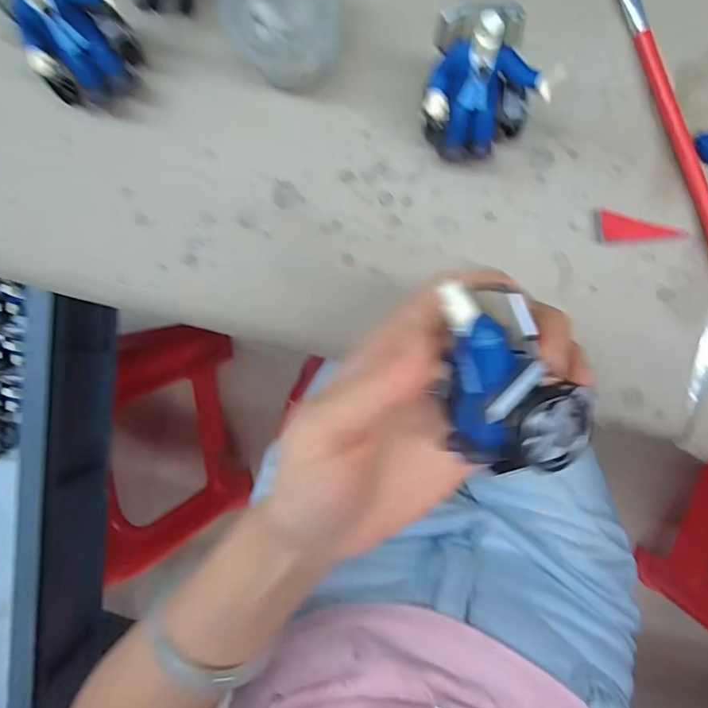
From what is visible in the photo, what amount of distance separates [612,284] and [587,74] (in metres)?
0.107

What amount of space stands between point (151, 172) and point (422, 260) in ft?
0.498

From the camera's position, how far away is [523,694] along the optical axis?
287mm

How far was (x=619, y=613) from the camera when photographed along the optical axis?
371 mm

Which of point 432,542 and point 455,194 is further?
point 432,542

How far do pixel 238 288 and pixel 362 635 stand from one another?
0.224m

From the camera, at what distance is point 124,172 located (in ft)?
0.843

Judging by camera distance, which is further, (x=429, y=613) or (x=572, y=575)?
(x=572, y=575)

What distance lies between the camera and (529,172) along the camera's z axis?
245 mm

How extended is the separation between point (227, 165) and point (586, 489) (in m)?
0.358

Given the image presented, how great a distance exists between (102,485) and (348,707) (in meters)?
0.329

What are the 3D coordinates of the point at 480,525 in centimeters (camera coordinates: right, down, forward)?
(9.2, 12.5, 35.6)

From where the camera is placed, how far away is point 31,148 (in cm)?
26.1

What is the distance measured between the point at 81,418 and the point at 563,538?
0.426 metres

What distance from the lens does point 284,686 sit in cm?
31.8

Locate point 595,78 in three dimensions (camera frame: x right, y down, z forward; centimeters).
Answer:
(12.3, -14.0, 24.2)

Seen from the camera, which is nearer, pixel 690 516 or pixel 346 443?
pixel 346 443

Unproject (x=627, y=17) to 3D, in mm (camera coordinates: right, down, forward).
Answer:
(134, -166, 233)

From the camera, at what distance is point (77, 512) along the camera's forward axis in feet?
1.465

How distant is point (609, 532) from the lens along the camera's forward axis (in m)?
0.386

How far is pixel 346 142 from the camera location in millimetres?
252

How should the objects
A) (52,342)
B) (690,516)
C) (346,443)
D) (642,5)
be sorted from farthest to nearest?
(690,516) > (52,342) > (642,5) > (346,443)

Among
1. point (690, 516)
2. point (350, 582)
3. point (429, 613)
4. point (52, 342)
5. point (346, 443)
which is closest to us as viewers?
point (346, 443)
